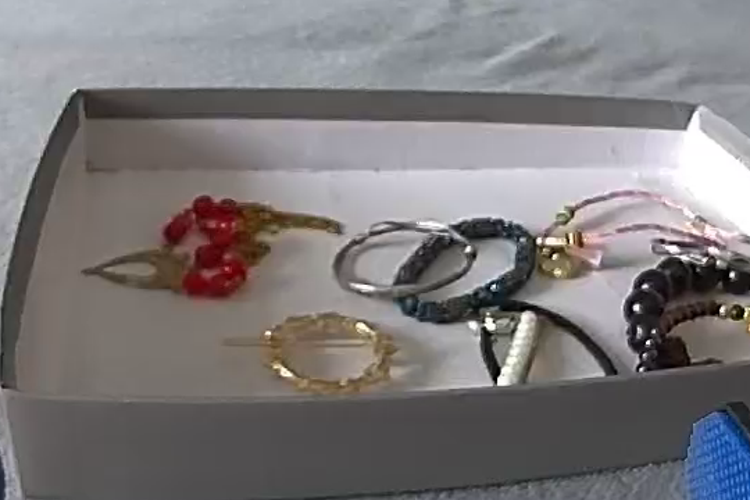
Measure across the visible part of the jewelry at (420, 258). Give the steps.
Actual size: about 5.3 cm
Opposite edges: (333, 262), (475, 256)
Apparent size = sqrt((475 - 333)^2 + (262 - 256)^2) = 142 px
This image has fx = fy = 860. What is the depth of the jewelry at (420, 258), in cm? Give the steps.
Depth = focal length * actual size / apparent size = 860 * 5.3 / 142 = 32.1 cm
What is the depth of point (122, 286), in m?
0.277
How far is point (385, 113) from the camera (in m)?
0.367
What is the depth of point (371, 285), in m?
0.297
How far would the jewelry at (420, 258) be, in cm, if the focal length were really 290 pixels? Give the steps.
Depth = focal length * actual size / apparent size = 290 * 5.3 / 142 = 10.8 cm
